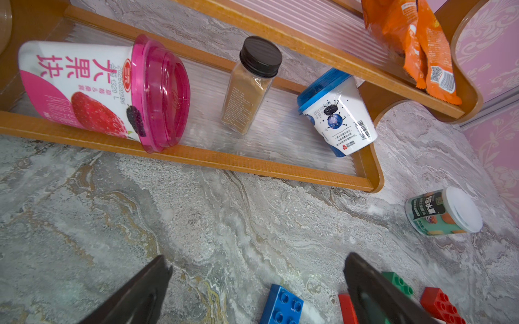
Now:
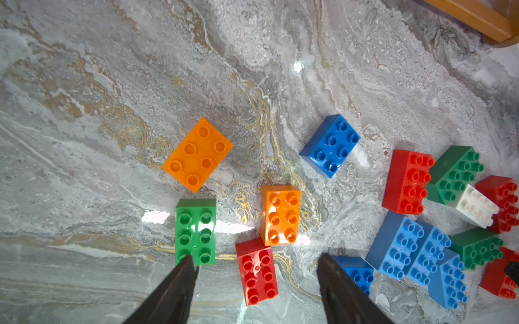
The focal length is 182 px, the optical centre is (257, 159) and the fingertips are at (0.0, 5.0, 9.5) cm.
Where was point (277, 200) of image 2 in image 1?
out of view
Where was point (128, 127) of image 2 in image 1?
out of view
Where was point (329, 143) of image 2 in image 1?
[277, 320]
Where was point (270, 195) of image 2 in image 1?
out of view
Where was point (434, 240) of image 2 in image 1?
out of view
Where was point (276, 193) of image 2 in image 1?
out of view
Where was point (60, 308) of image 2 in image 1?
out of view
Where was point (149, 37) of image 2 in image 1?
[104, 266]
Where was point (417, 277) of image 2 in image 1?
out of view
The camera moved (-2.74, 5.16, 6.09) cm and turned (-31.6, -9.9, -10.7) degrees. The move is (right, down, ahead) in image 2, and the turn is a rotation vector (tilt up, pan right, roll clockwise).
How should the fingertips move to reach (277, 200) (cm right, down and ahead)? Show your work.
In image 1: out of view, so can't triangulate
Depth ≈ 16.1 cm
Right of the camera ≈ 1.7 cm
Down from the camera ≈ 3.4 cm
Offset = (right, down, depth) − fingertips = (1.7, 3.4, 16.1) − (0.0, 5.0, 9.5) = (1.7, -1.6, 6.6) cm
Between the fingers? no
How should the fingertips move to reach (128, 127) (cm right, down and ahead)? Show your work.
In image 1: out of view, so can't triangulate
Depth ≈ 14.6 cm
Right of the camera ≈ -10.4 cm
Down from the camera ≈ -2.4 cm
Offset = (right, down, depth) − fingertips = (-10.4, -2.4, 14.6) − (0.0, 5.0, 9.5) = (-10.4, -7.4, 5.1) cm
Between the fingers? no
